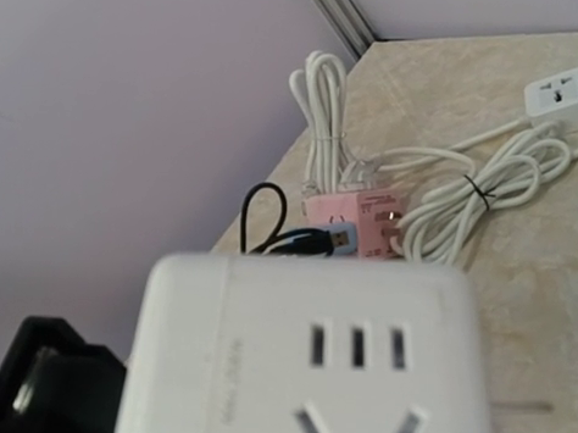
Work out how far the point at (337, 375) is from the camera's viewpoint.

8.8 cm.

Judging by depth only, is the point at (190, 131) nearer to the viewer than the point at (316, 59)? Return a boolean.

False

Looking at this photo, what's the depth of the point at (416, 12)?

76.5 cm.

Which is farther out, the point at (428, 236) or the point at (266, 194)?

The point at (266, 194).

